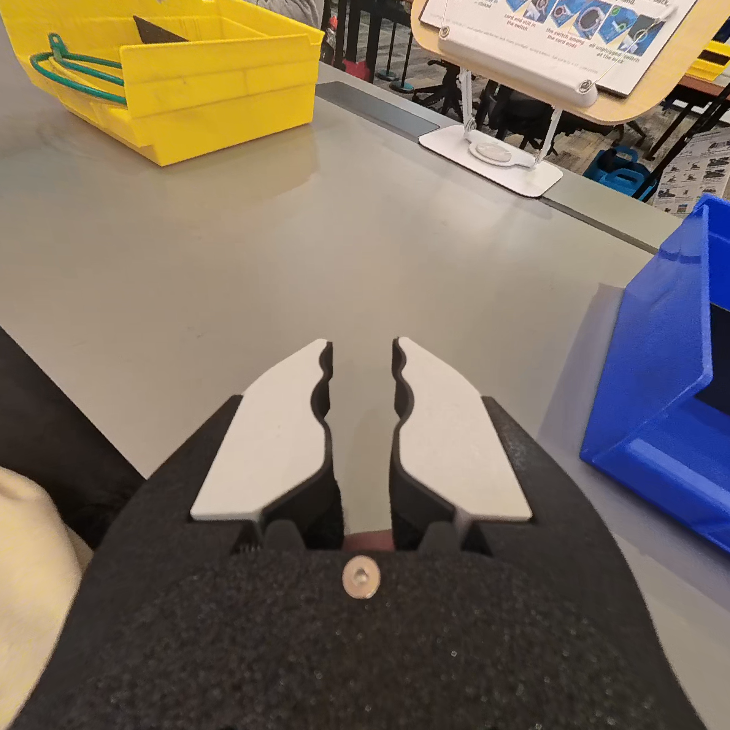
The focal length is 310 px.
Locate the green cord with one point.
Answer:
(78, 69)

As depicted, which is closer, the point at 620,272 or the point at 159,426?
the point at 159,426

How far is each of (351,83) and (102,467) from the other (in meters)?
0.818

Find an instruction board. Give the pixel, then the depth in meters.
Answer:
(513, 154), 0.543 meters

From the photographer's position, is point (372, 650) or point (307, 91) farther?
point (307, 91)

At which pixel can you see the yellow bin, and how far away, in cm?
(221,83), 34.7 cm

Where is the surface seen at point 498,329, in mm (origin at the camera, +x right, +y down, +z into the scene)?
(126, -33, 289)

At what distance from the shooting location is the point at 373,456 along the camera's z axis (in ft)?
0.663

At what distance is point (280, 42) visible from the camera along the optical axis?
1.216ft

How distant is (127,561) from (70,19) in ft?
2.020

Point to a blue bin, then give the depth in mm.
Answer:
[671,395], 157 mm

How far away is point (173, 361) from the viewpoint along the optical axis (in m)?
0.218

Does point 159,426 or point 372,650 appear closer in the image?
point 372,650

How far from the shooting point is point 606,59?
341mm

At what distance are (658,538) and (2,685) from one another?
0.355 meters

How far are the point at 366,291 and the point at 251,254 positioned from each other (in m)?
0.117

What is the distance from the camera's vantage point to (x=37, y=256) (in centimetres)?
25.3

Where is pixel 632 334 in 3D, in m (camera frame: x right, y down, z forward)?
(0.224, -0.026, 0.257)

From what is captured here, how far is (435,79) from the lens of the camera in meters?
3.307

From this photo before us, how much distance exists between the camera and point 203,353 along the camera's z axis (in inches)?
8.86

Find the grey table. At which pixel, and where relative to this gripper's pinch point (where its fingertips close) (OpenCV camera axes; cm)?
[276,245], offset (-8.9, -11.2, 16.7)

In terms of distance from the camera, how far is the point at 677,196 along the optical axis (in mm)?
1708
